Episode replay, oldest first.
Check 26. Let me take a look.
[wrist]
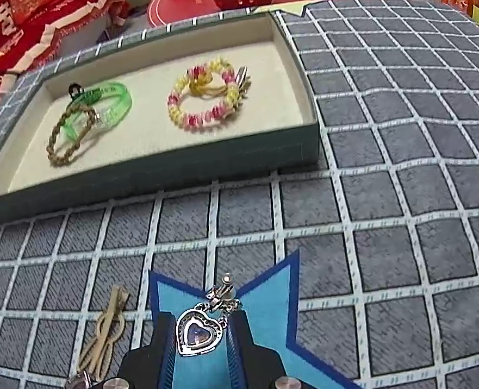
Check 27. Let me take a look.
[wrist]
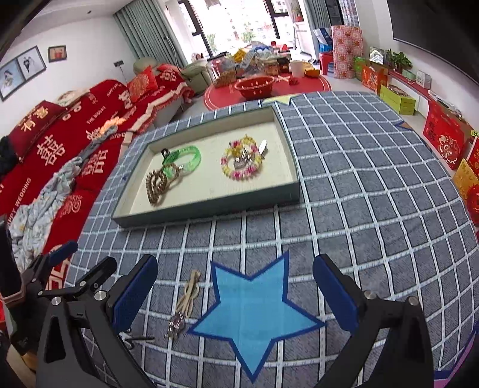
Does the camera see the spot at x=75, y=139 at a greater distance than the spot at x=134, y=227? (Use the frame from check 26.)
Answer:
Yes
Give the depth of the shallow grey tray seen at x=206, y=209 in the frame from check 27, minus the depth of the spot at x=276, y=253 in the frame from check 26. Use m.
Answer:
0.044 meters
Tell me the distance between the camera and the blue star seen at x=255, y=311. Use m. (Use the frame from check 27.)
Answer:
0.157 meters
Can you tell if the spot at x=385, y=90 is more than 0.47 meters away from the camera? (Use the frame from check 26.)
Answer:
No
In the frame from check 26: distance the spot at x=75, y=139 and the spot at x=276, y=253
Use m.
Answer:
0.210 meters
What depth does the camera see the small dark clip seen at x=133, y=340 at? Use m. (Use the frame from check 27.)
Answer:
0.159 meters
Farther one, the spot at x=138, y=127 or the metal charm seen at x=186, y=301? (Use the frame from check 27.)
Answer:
The spot at x=138, y=127
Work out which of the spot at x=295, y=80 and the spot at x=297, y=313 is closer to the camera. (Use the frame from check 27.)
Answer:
The spot at x=297, y=313
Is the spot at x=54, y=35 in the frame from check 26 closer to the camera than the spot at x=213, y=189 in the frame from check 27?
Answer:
No
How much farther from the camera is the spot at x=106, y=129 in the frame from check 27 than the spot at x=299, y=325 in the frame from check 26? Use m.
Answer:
0.980 meters
